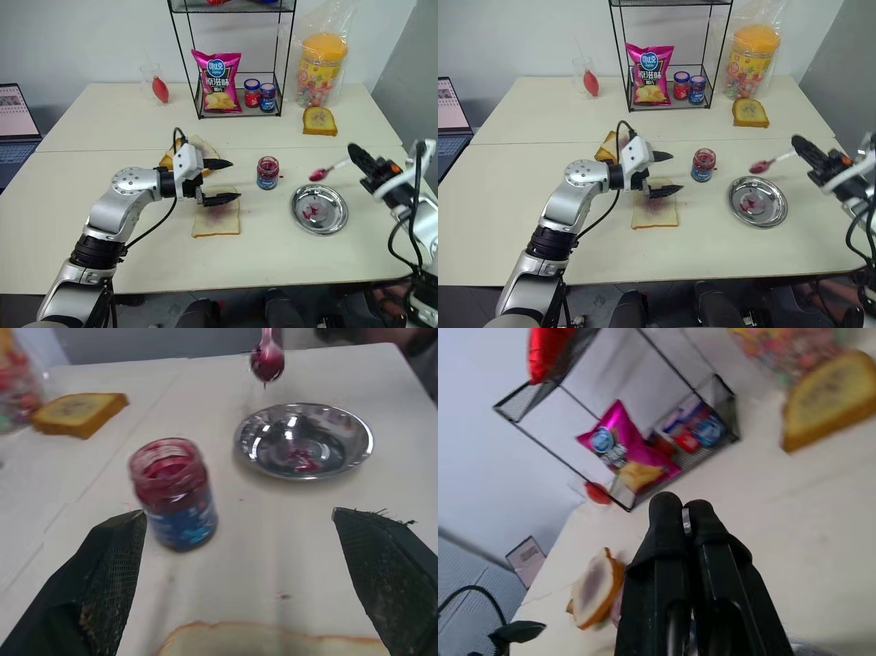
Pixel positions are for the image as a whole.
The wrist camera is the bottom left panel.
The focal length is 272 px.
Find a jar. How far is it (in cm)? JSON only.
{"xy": [173, 492], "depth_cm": 18.3}
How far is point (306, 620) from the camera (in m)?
0.176
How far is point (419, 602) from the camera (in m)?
0.059
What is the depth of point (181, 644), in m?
0.168
